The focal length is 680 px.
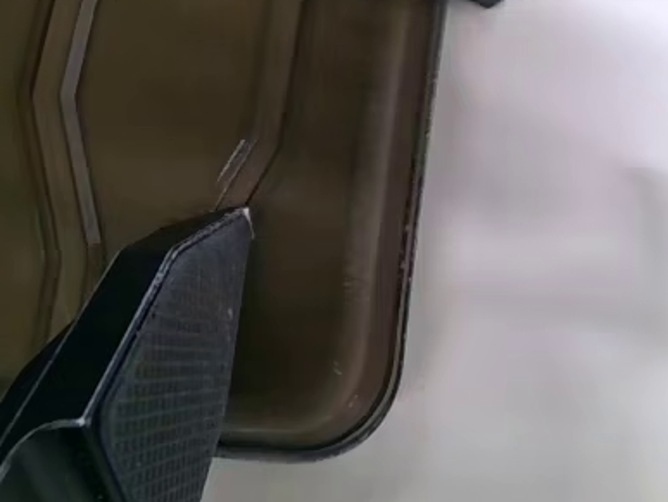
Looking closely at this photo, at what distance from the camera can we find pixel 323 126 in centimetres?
11.5

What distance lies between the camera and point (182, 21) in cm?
11.3

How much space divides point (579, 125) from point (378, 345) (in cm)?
6.6

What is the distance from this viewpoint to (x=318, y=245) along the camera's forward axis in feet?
0.365

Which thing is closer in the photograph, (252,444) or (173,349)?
(173,349)

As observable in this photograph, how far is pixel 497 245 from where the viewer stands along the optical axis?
12.5 centimetres

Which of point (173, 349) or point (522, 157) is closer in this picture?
point (173, 349)

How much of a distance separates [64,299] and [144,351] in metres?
0.042

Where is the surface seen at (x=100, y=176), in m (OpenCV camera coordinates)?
(-0.035, -0.011, 0.106)

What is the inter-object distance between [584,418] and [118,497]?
3.59 inches

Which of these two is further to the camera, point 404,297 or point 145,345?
point 404,297

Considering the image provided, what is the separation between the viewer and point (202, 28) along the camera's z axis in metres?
0.114

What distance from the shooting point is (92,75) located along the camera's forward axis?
10.9 centimetres

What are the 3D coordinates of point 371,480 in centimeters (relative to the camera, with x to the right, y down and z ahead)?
(0.6, 3.7, 11.2)

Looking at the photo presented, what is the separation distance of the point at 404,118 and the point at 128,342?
0.069 meters

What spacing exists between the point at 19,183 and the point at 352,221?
0.051 meters

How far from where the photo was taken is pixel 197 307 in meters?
0.080

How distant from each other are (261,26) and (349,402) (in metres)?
0.065

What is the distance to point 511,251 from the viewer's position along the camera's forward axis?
12.7cm

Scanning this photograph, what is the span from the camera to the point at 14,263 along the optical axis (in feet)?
0.337

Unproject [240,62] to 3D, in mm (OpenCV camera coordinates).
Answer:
(-16, -32, 114)
